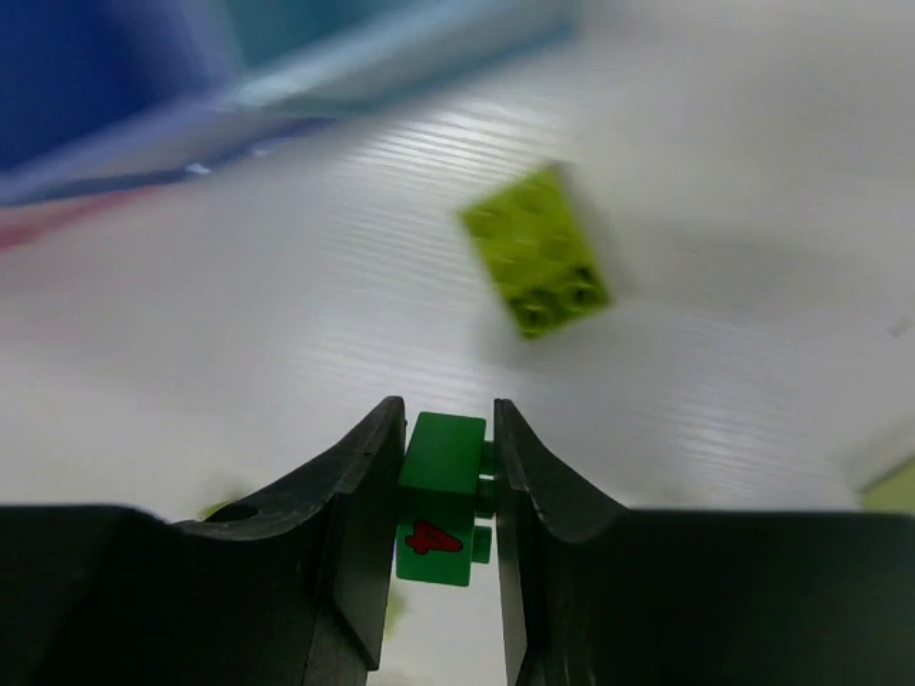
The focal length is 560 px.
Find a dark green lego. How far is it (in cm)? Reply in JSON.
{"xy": [446, 493], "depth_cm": 12.6}
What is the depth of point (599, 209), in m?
0.182
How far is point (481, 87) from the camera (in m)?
0.176
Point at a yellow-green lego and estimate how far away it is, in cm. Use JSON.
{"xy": [525, 232], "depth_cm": 17.1}
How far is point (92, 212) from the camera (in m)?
0.218
